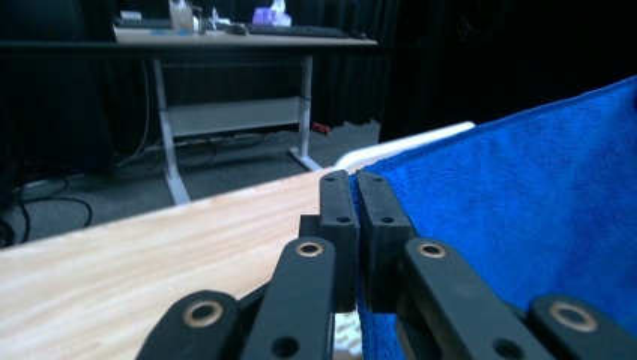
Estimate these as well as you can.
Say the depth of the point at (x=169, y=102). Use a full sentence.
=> The depth of the point at (x=169, y=102) is 173.9 centimeters.
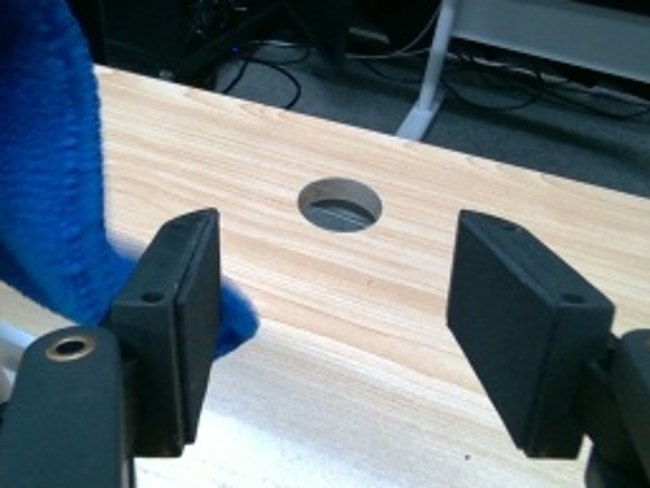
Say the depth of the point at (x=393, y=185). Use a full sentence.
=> The depth of the point at (x=393, y=185) is 34.3 centimeters.
